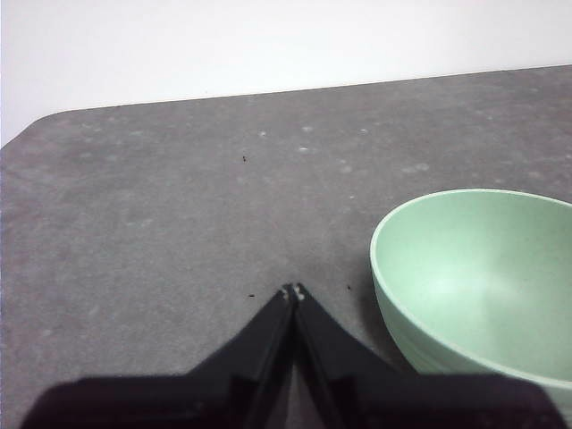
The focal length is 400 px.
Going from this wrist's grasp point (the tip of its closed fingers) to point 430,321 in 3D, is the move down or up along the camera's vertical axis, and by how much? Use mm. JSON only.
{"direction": "down", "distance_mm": 42}

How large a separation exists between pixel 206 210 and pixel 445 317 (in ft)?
0.813

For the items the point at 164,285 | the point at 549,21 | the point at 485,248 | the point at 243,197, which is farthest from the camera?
the point at 549,21

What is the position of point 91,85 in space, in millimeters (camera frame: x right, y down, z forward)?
(-350, -226, 709)

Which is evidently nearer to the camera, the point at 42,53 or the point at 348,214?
the point at 348,214

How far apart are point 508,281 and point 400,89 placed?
52.8cm

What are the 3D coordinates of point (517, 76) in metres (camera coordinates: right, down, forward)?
(0.413, -0.255, 0.749)

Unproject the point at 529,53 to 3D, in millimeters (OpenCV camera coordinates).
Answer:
(453, -311, 781)

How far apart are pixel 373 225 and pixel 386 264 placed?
0.137 meters

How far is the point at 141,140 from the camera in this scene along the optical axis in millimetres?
586

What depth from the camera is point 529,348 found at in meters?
0.245

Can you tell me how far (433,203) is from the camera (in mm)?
268

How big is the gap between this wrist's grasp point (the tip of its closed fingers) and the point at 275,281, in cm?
18.5

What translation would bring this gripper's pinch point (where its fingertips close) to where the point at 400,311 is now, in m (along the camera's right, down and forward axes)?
(0.049, 0.017, 0.052)

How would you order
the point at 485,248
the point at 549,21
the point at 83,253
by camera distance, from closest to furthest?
the point at 485,248
the point at 83,253
the point at 549,21

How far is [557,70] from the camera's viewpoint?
774 millimetres

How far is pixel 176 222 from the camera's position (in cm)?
39.5

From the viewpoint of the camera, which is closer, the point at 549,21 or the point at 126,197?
the point at 126,197

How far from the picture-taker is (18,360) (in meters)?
0.265

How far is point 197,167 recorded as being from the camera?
0.499 metres

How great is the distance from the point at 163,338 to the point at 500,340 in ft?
0.713

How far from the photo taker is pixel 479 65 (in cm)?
78.2

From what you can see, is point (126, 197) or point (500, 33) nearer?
point (126, 197)

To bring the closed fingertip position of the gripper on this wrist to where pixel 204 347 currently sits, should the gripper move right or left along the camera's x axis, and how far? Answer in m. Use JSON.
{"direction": "left", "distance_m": 0.058}

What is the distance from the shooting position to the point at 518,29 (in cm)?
75.2

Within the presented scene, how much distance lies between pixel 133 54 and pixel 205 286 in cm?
53.8

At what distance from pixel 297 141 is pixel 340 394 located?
0.504 metres
